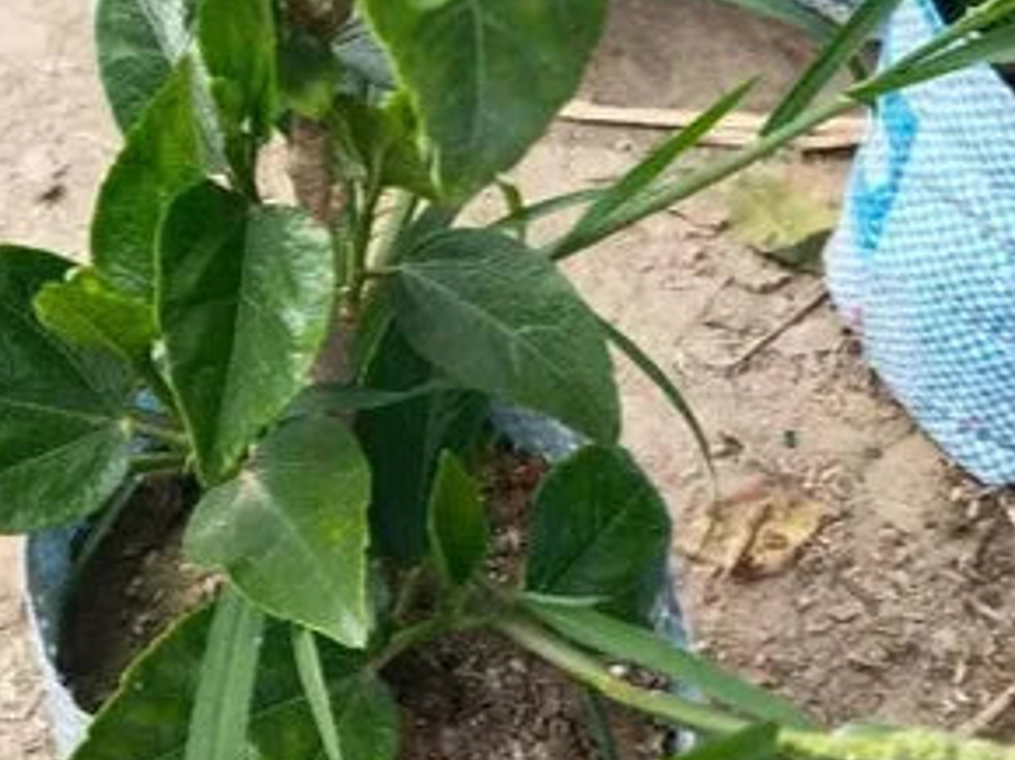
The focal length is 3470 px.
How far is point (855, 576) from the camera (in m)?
1.05
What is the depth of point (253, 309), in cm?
75.3
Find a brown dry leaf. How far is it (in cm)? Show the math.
Location: (754, 530)
Endpoints: (684, 551), (827, 509)
Apparent span = sqrt((827 - 684)^2 + (551 - 509)^2) = 149 px
True span: about 4.6 cm
Depth = focal length * true span / apparent span = 3470 * 4.6 / 149 = 107.1 cm
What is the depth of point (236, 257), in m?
0.76
